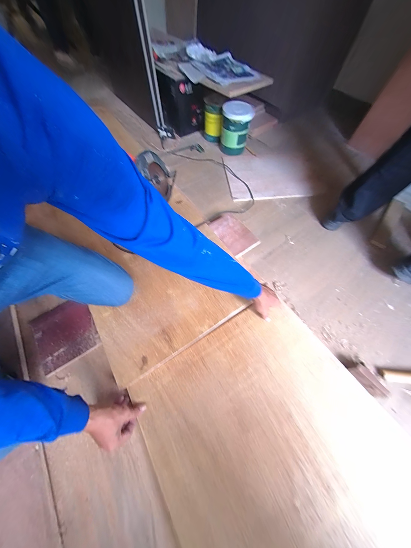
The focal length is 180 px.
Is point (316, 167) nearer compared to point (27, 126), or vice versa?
point (27, 126)

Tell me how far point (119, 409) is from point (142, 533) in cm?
26.5

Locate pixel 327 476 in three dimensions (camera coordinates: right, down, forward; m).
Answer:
(0.293, 0.486, 0.427)

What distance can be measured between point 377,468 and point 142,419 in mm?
616

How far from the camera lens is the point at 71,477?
1.445 ft

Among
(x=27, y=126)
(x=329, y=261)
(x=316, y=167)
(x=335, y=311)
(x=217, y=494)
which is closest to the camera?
(x=27, y=126)

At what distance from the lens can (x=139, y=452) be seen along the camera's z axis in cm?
45.9

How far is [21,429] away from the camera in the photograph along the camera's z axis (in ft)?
0.981

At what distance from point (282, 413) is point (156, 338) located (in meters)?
0.412

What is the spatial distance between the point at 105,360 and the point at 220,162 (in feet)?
3.806

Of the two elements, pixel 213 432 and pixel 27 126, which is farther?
pixel 213 432

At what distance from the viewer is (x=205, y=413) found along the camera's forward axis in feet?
1.600

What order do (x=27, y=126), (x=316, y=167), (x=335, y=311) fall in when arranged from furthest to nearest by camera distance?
(x=316, y=167) > (x=335, y=311) > (x=27, y=126)

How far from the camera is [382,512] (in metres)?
0.409

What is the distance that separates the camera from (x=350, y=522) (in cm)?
39.3

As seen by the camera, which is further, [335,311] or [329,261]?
[329,261]

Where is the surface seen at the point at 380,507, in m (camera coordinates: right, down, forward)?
(0.406, 0.541, 0.413)

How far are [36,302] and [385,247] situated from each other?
1.422 metres

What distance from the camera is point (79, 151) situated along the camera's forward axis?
0.157m

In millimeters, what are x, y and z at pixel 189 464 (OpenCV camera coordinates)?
(-39, 471, 440)

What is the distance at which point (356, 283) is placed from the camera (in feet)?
2.411

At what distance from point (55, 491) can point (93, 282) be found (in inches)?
19.82

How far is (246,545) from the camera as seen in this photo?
380 mm
